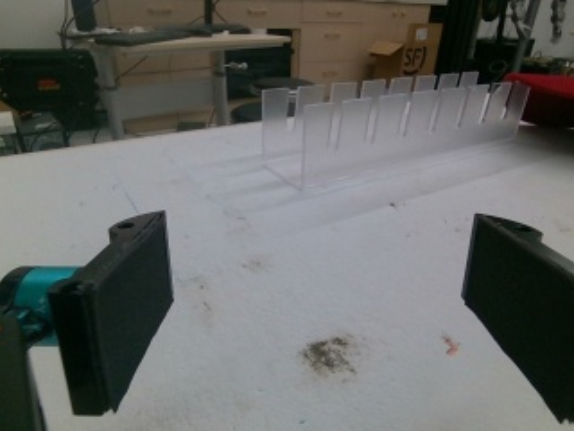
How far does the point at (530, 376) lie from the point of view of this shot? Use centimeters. 7.9 cm.
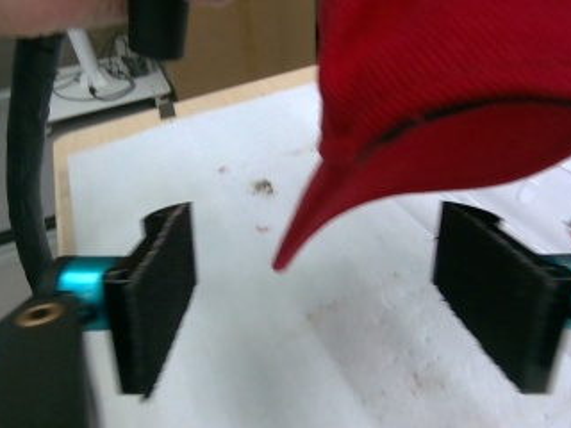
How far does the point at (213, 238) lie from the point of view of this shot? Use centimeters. 31.6 cm.
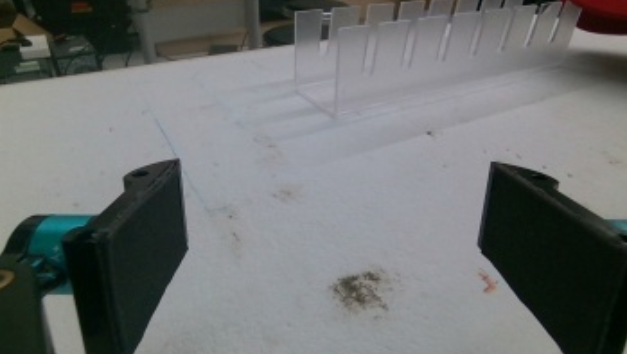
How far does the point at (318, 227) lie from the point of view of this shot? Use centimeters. 19.8 cm.
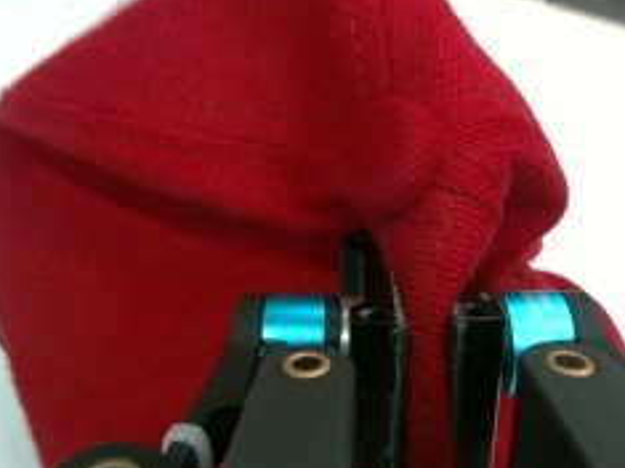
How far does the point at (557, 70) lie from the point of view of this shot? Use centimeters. 34.4 cm.
